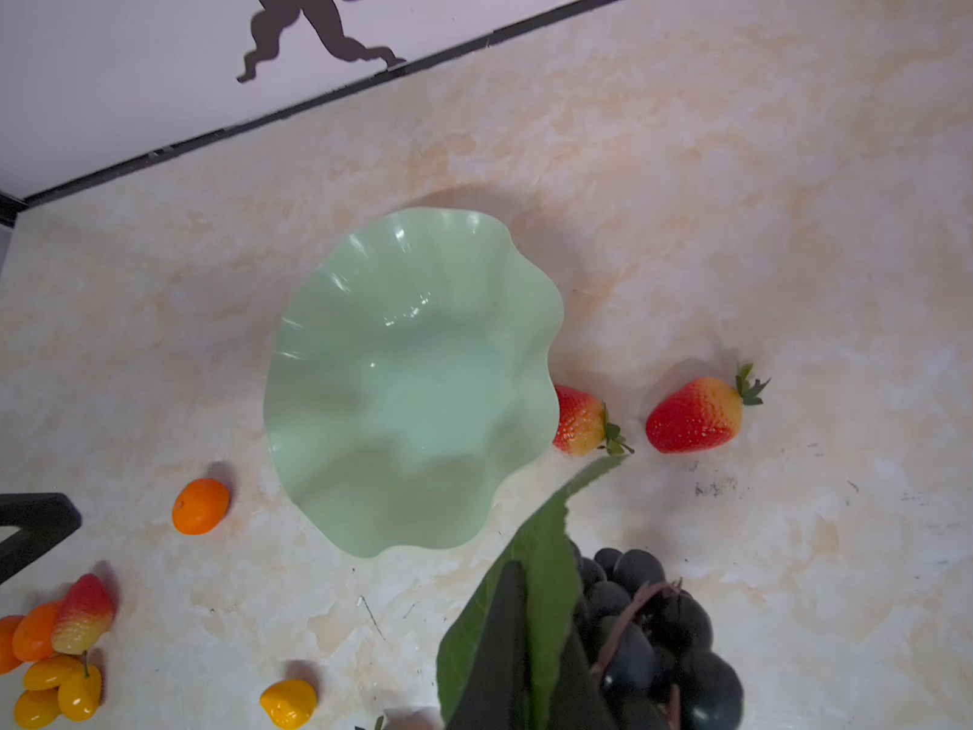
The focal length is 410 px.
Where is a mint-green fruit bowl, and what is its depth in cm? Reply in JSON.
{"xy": [412, 406], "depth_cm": 33.9}
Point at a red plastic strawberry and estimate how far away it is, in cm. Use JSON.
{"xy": [87, 606], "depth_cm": 35.2}
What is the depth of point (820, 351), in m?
0.27
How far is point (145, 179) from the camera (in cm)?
51.6
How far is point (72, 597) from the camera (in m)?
0.36
